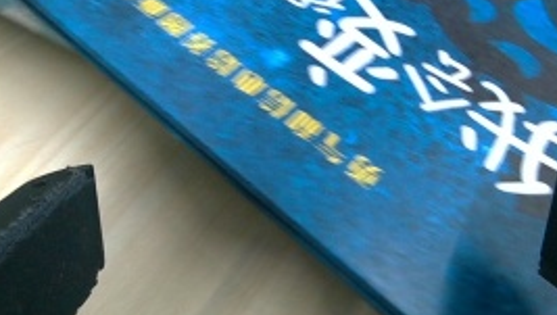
The z-distance from the camera to the spot at (464, 205) is 100 millimetres.
Between the spot at (307, 32) and the spot at (238, 132), the distance is 44 millimetres.
Subtracting the depth of the spot at (238, 132) from that of the spot at (472, 82) gives 27 millimetres.
Of the spot at (414, 188) and the spot at (236, 255), the more remote from the camera is the spot at (236, 255).
